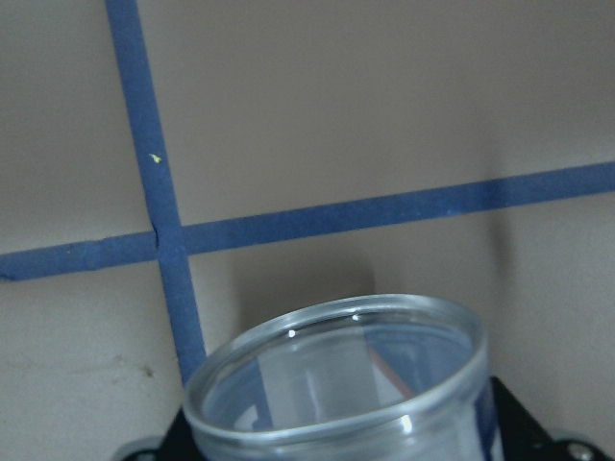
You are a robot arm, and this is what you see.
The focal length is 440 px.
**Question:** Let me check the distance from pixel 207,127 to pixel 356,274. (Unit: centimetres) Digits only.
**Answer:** 7

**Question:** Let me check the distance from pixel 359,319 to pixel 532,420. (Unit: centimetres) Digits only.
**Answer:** 6

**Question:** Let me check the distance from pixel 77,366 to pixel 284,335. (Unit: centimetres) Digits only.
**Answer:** 8

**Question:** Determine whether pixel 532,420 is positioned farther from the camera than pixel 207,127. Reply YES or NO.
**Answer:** NO

